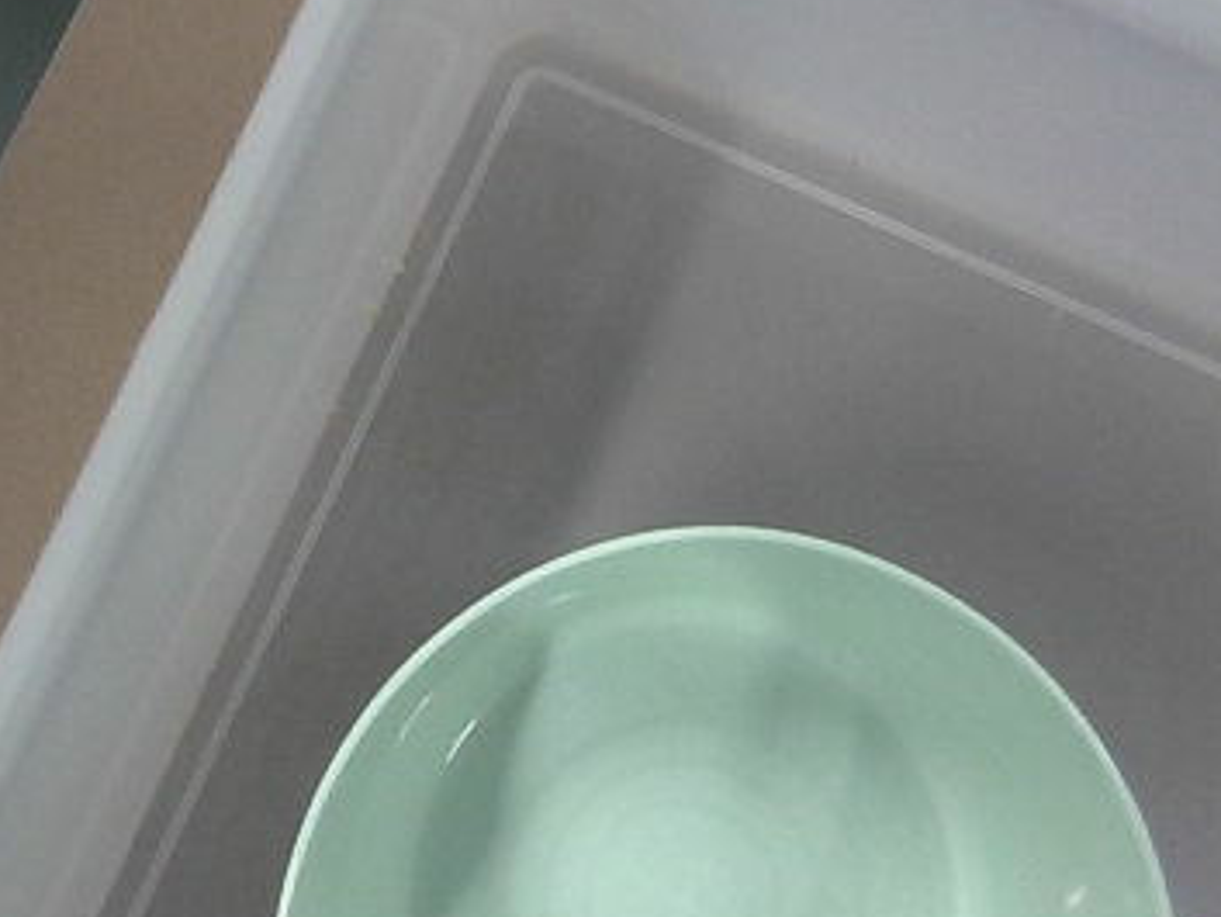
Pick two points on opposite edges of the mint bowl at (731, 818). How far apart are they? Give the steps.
True size ≈ 10.9 cm
Edge pixels: (313, 802), (1136, 802)
Size in pixels = 1136 - 313 = 823 px
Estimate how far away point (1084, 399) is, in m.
0.268
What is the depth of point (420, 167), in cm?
27.0
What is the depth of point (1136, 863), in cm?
21.3
